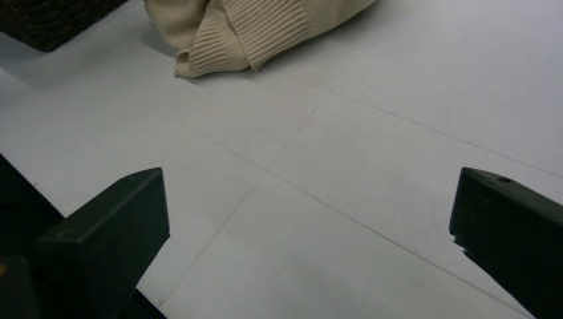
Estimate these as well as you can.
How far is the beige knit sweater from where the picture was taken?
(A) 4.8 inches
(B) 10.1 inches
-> (B)
